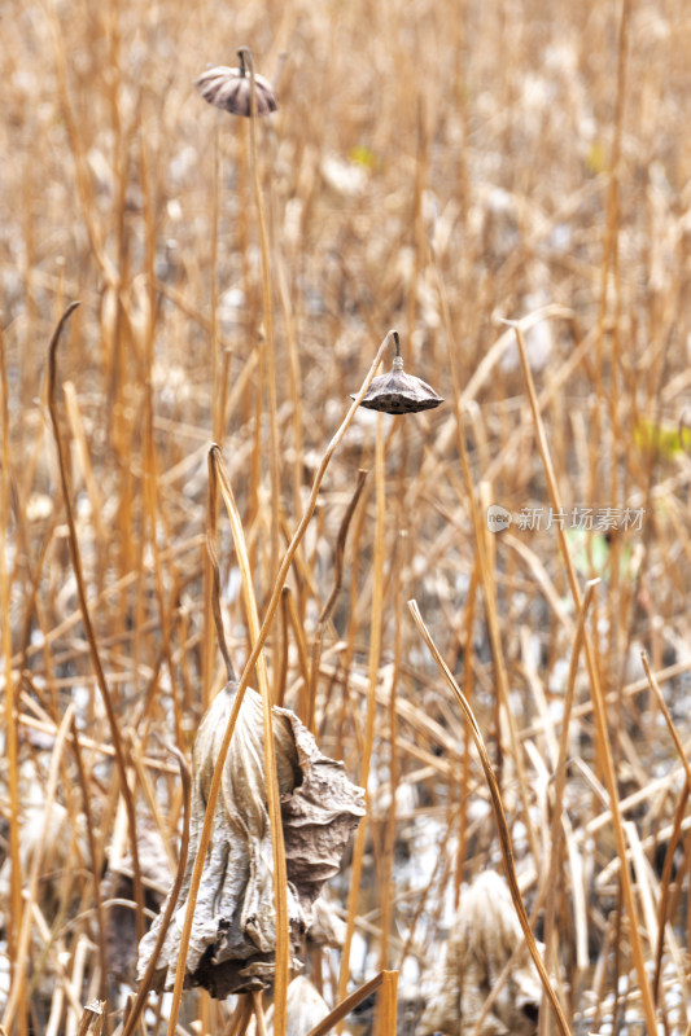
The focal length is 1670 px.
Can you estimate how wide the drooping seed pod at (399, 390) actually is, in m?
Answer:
0.08
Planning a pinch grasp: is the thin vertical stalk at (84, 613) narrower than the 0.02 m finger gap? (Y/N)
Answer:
Y
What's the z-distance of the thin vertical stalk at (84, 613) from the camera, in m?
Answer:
1.77
